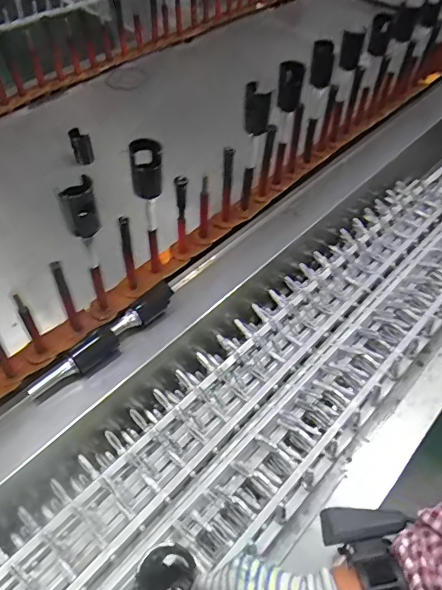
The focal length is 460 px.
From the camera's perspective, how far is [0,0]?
1250mm

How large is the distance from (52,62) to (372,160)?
2.498 ft

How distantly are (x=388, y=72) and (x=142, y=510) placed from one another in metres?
0.927

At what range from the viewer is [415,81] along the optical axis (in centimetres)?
113.9

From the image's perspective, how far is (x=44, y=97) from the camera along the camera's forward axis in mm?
1087

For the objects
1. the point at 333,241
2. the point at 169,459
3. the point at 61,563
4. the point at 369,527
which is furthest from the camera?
the point at 333,241

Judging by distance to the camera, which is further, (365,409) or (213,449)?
(213,449)

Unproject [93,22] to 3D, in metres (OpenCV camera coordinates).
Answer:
(-0.301, -0.643, 1.088)

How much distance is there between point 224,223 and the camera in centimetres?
82.0

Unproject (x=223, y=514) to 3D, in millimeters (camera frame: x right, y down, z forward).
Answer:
(4, 296, 620)

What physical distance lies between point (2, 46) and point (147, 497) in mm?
957

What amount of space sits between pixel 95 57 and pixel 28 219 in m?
0.481

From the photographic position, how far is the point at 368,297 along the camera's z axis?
0.863 m

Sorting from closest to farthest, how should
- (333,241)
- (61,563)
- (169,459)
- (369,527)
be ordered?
(369,527), (61,563), (169,459), (333,241)

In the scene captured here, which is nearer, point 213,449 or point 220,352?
point 213,449

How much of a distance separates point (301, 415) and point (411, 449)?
0.308 meters

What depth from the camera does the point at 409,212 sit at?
0.999 metres

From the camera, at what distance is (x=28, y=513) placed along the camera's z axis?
0.601m

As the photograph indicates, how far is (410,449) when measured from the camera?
2.875ft

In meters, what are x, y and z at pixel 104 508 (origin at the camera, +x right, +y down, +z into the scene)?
(-0.154, 0.283, 0.609)

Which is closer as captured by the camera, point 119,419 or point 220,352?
point 119,419

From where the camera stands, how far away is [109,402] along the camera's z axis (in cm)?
69.6

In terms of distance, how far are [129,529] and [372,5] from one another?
1.541 meters
